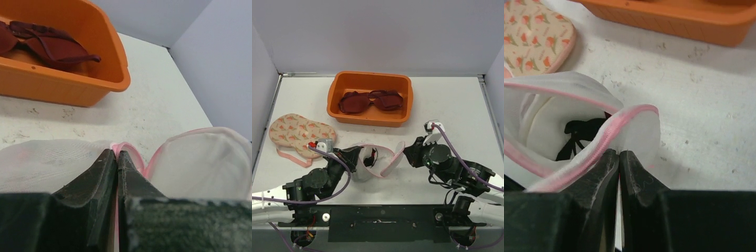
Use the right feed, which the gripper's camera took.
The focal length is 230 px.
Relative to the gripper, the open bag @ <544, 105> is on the left.
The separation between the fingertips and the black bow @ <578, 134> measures 222 mm.
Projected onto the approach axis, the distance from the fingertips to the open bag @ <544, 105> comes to 111 mm.
